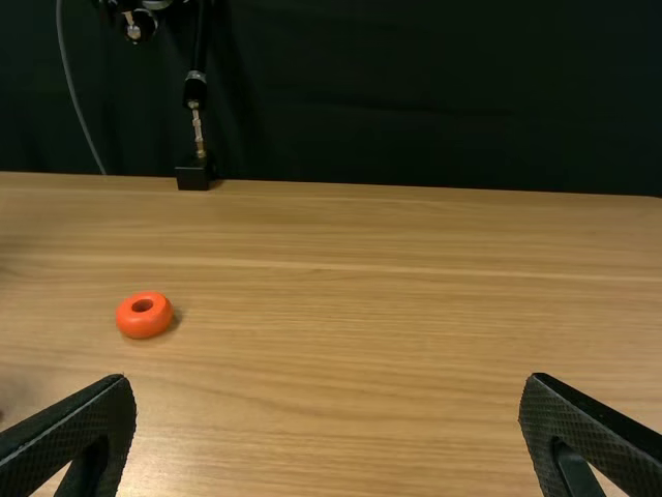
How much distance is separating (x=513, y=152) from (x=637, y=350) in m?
0.425

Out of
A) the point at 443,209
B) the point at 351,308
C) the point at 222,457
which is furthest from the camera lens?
the point at 443,209

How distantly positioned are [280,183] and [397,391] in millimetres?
399

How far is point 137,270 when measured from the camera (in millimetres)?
408

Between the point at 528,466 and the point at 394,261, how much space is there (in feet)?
0.752

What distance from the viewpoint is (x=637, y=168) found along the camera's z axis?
25.67 inches

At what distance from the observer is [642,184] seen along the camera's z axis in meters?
0.665

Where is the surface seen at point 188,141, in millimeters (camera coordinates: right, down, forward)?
(-237, -191, 700)

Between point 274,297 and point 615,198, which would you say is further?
point 615,198

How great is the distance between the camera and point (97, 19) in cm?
61.3

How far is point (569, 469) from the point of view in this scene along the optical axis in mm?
80

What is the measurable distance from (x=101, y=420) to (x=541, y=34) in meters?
0.704

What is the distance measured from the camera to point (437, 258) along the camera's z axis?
436 mm

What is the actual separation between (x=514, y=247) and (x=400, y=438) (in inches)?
11.59

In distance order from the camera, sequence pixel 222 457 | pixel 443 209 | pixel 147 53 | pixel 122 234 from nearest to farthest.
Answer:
pixel 222 457 < pixel 122 234 < pixel 443 209 < pixel 147 53

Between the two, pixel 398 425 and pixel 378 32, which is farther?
pixel 378 32

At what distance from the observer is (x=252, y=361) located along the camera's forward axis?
1.003ft

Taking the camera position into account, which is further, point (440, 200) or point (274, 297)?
point (440, 200)

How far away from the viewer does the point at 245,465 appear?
0.236 m

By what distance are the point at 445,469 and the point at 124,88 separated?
71.1cm

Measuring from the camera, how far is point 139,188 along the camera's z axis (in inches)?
23.06

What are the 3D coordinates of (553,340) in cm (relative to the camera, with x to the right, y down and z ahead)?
(19.0, 7.4, 33.0)

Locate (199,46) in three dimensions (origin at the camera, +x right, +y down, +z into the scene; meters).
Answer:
(-0.183, -0.300, 0.584)
